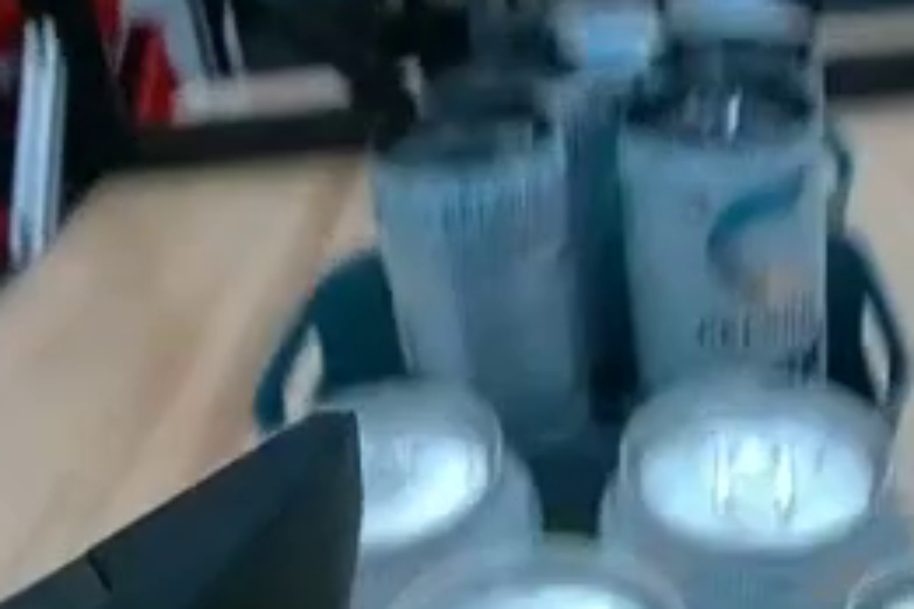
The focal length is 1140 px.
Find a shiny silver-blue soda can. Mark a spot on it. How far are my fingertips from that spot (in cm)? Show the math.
Where the fingertips would meet: pixel (644, 448), depth ≈ 10.9 cm
Shiny silver-blue soda can: pixel (723, 155), depth ≈ 29.1 cm
Ahead = object depth − fingertip depth = 29.1 − 10.9 = 18.2 cm
Right of the fingertips ≈ 3.8 cm
Down from the fingertips ≈ -4.4 cm
Total distance = √(ahead² + right² + down²) = √(18.2² + 3.8² + (-4.4)²) = 19.1 cm
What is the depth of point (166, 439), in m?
0.49
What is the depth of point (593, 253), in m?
0.34
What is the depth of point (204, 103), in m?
0.91
